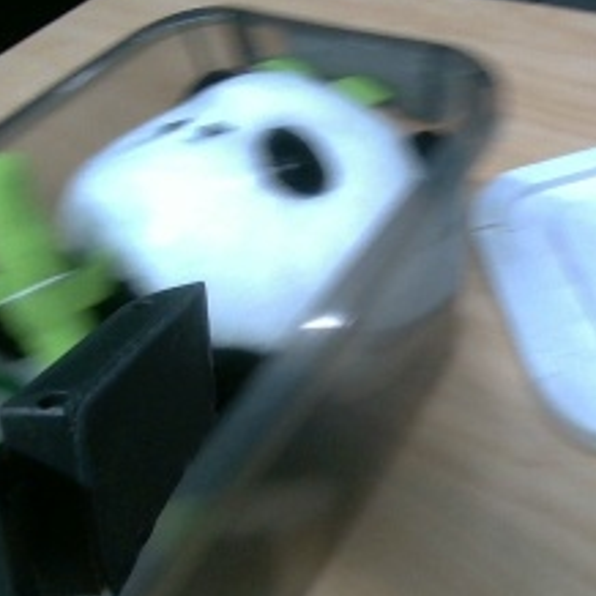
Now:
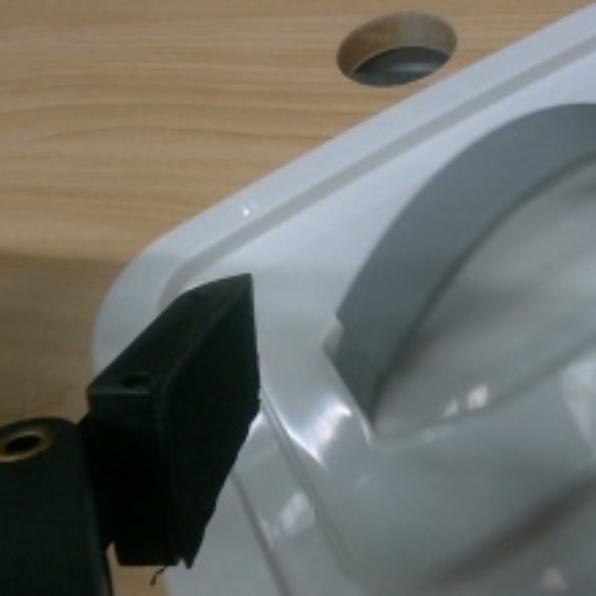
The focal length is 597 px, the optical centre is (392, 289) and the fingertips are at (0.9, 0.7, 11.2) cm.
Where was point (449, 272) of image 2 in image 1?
out of view
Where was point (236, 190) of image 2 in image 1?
[553, 156]
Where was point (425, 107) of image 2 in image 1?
out of view
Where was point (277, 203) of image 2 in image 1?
[580, 169]
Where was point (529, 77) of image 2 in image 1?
out of view
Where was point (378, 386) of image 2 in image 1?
out of view
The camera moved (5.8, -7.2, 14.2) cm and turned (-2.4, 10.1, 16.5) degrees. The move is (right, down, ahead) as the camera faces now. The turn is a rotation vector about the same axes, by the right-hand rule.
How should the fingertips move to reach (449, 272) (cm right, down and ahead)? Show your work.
Same point in image 1: out of view, so can't triangulate
Depth ≈ 13.0 cm
Right of the camera = (x − centre x) × depth ÷ focal length = (449 − 392) × 13.0 ÷ 597 = 1.2 cm
Down from the camera = (y − centre y) × depth ÷ focal length = (272 − 289) × 13.0 ÷ 597 = -0.4 cm
Offset = (right, down, depth) − fingertips = (1.2, -0.4, 13.0) − (0.9, 0.7, 11.2) = (0.3, -1.1, 1.8) cm
Is that point where the fingertips would close? no
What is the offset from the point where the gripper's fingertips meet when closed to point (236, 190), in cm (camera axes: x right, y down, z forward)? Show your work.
Same point in image 1: (553, 156)
Lens distortion: small
Corrected for the turn = (553, 156) rotated by (2.4, -10.1, -16.5) degrees = (400, 109)
Parallax in x = 400 − 236 = 164 px
Pixels from centre = 400 − 392 = 8 px
Depth = (focal length × move right − pixels from centre × move ahead) ÷ parallax = (597 × 5.8 − 8 × 14.2) ÷ 164 = (3462.6 − 113.6) ÷ 164 = 3349 ÷ 164 = 20.4 cm
Right of the camera = (x − centre x) × depth ÷ focal length = (236 − 392) × 20.4 ÷ 597 = -5.3 cm
Down from the camera = (y − centre y) × depth ÷ focal length = (190 − 289) × 20.4 ÷ 597 = -3.4 cm
Offset = (right, down, depth) − fingertips = (-5.3, -3.4, 20.4) − (0.9, 0.7, 11.2) = (-6.2, -4.1, 9.2) cm
Is that point where the fingertips would close? no
